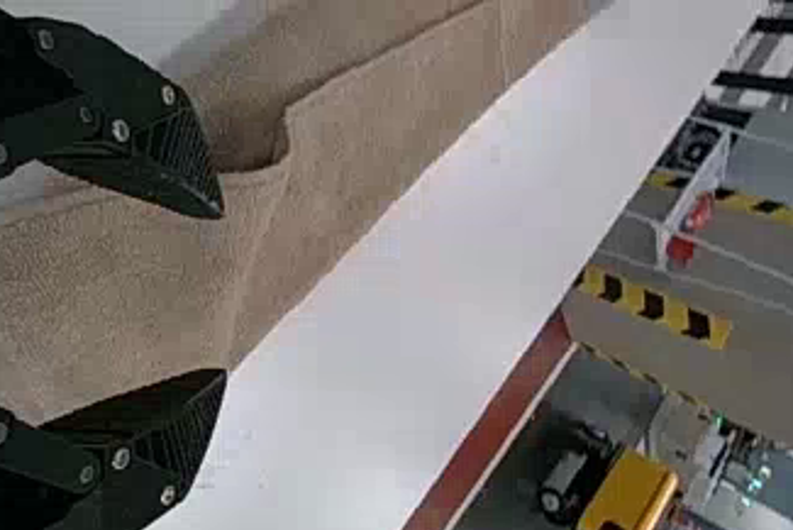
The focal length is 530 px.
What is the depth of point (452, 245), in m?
0.479
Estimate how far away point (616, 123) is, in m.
0.623
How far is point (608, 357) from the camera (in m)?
2.910
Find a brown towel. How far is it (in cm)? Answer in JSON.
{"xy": [130, 294], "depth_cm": 28.2}
